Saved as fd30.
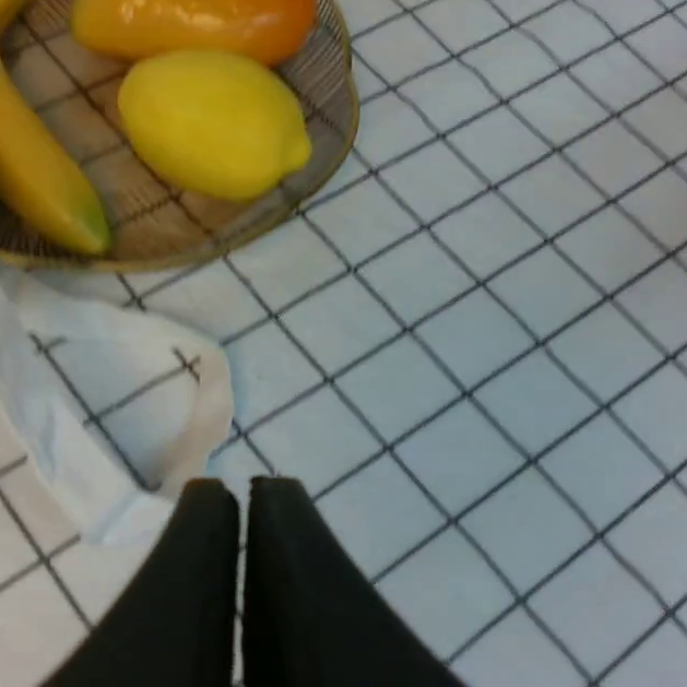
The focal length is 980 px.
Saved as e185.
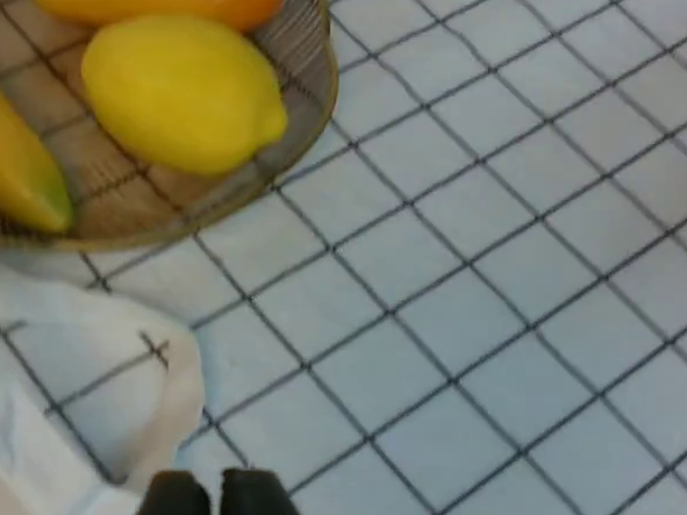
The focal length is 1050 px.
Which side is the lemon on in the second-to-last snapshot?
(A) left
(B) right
(A) left

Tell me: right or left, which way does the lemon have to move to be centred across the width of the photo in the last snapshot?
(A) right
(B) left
(A) right

